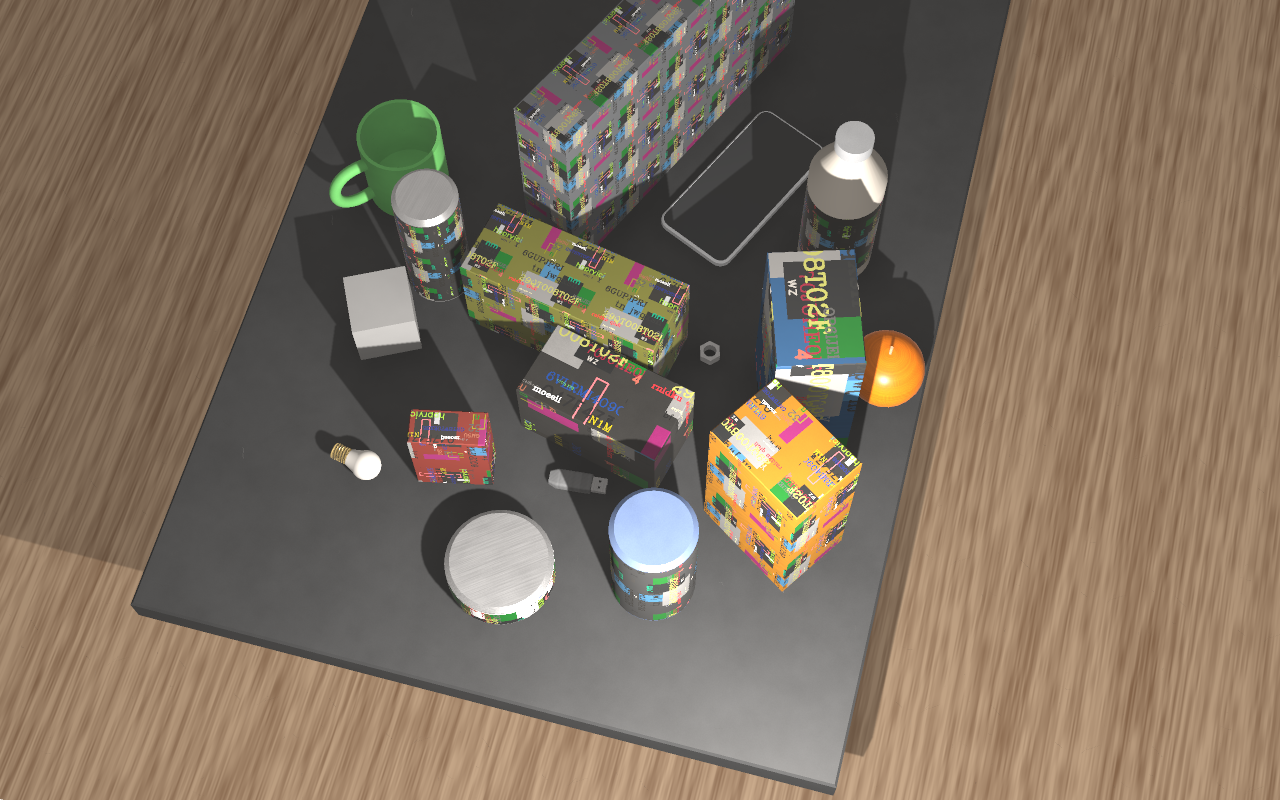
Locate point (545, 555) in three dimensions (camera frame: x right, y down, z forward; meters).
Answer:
(-0.073, 0.120, 1.426)

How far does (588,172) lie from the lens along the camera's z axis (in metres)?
1.46

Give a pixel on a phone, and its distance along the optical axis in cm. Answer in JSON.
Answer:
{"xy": [741, 188], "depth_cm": 159.1}

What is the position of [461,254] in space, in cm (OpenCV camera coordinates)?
(-14.5, -11.9, 150.5)

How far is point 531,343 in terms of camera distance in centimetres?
152.9

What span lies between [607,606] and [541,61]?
51.4cm

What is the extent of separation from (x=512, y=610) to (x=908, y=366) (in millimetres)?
368

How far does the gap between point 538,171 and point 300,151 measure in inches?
44.95

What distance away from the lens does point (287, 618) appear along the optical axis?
1.44 m

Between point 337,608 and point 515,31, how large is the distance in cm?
55.8

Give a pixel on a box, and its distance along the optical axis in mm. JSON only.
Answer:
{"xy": [572, 291], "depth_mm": 1453}

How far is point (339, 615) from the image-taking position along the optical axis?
1444 mm

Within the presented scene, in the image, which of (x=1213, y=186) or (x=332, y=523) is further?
(x=1213, y=186)

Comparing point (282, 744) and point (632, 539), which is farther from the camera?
point (282, 744)

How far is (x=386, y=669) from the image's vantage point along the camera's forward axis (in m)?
1.43

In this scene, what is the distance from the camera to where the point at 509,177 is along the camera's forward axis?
160.6 centimetres

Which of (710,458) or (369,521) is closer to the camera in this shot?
(710,458)

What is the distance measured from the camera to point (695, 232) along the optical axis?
1.57 meters

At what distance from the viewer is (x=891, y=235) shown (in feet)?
5.19
